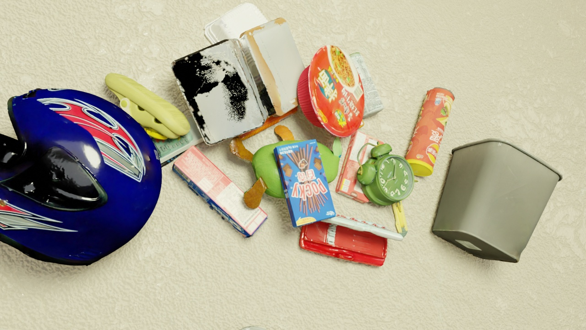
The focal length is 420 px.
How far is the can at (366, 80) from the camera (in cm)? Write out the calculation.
Opposite edges: (358, 52), (373, 115)
Real size ≈ 15.1 cm
Size in the image = √((373 − 358)² + (115 − 52)²) = 65 px
Distance from the camera = focal length × real size ÷ size in the image = 420 × 15.1 ÷ 65 = 97.6 cm
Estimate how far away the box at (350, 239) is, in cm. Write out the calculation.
Opposite edges: (301, 227), (387, 248)
Real size ≈ 18.5 cm
Size in the image = √((387 − 301)² + (248 − 227)²) = 89 px
Distance from the camera = focal length × real size ÷ size in the image = 420 × 18.5 ÷ 89 = 87.3 cm
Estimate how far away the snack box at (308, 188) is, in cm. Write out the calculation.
Opposite edges: (293, 143), (313, 222)
Real size ≈ 15.8 cm
Size in the image = √((313 − 293)² + (222 − 143)²) = 81 px
Distance from the camera = focal length × real size ÷ size in the image = 420 × 15.8 ÷ 81 = 81.9 cm
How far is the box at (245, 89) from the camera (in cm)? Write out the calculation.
Opposite edges: (188, 106), (301, 57)
Real size ≈ 24.3 cm
Size in the image = √((301 − 188)² + (106 − 57)²) = 123 px
Distance from the camera = focal length × real size ÷ size in the image = 420 × 24.3 ÷ 123 = 83.0 cm
